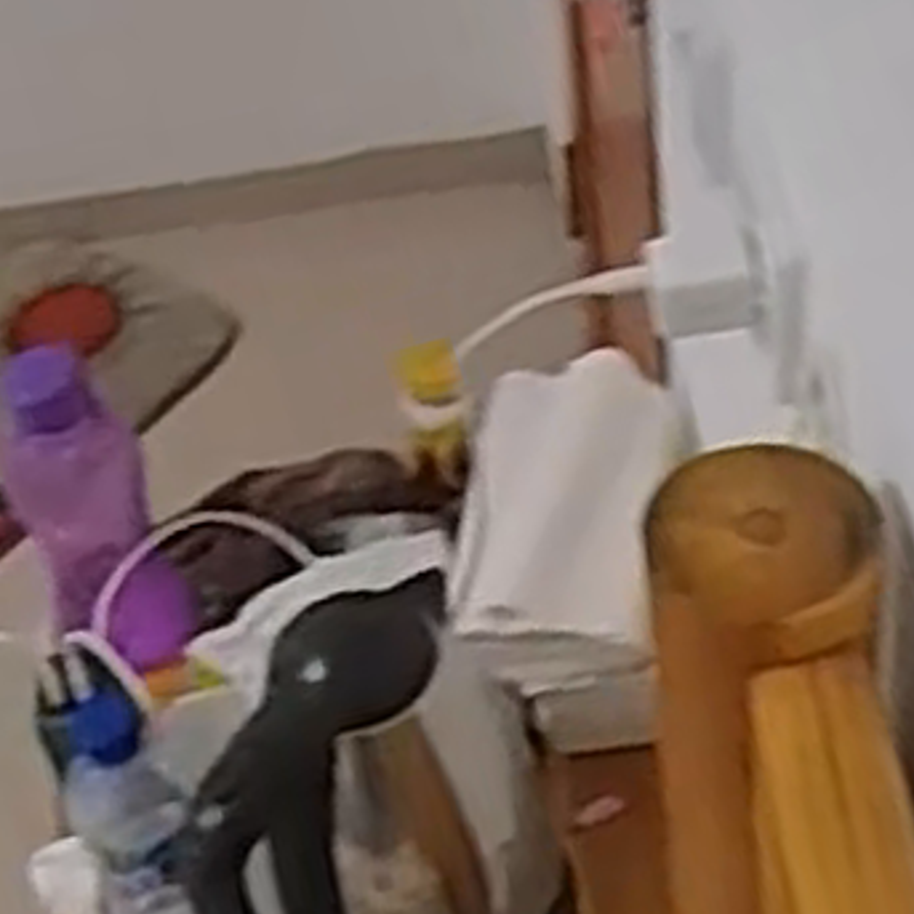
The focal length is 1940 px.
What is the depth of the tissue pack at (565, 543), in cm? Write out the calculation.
Opposite edges: (589, 352), (537, 696)
Real size ~ 20.5 cm
Apparent size = sqrt((589 - 537)**2 + (696 - 352)**2) = 348 px
Distance from the camera = focal length * real size / apparent size = 1940 * 20.5 / 348 = 114.3 cm
